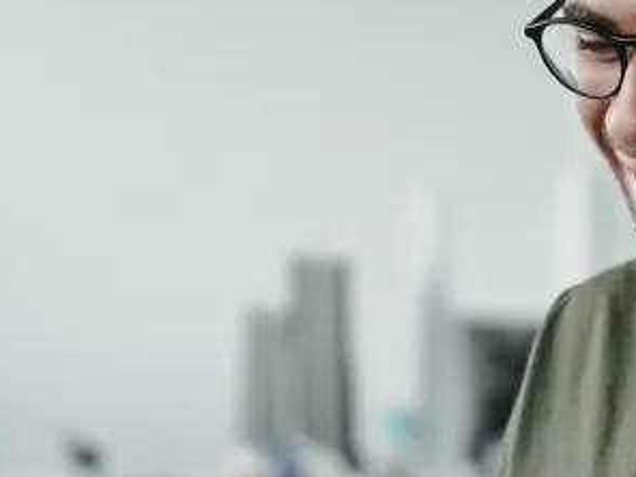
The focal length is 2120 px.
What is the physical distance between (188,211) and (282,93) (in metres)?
0.54

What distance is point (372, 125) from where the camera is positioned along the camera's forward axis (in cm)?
762

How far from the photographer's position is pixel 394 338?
778 cm

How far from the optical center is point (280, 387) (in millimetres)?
4812

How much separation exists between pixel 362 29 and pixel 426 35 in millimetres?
238

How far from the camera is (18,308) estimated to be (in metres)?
7.51

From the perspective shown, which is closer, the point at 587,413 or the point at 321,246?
the point at 587,413

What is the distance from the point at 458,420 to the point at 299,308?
42 centimetres

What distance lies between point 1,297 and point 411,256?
146cm

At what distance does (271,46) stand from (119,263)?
3.09 feet

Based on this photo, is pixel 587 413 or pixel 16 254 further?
pixel 16 254

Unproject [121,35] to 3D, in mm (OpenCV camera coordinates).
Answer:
(-690, -714, 7507)

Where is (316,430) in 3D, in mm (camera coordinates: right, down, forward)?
(-2, 424, 4665)

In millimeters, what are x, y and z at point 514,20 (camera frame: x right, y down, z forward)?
(720, -799, 7738)

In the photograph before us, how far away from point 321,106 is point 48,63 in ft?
3.18

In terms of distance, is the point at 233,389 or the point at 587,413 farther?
the point at 233,389

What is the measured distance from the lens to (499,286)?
25.6 ft

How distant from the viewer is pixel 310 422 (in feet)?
15.3

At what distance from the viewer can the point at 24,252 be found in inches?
295

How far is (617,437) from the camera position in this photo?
4.54 ft

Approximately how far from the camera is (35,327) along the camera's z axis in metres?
7.51
